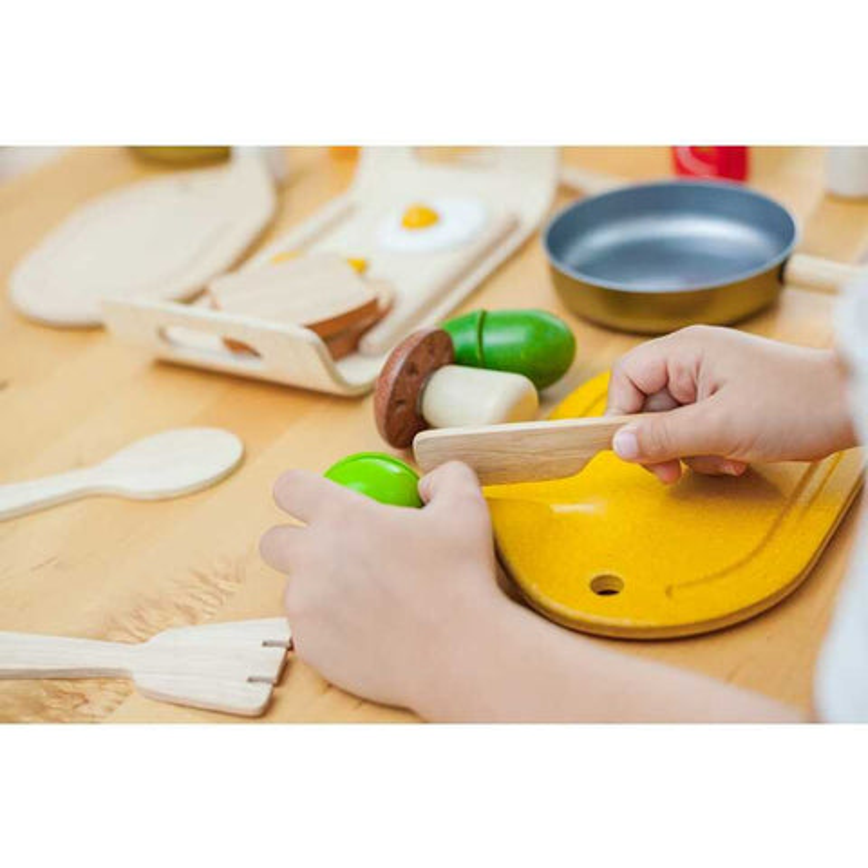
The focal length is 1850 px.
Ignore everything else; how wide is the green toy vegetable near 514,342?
2.8 cm
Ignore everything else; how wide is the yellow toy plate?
14.2 cm
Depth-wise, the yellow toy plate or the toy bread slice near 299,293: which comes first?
the yellow toy plate
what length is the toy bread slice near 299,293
8.4 cm
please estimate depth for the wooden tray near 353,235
105.4 cm
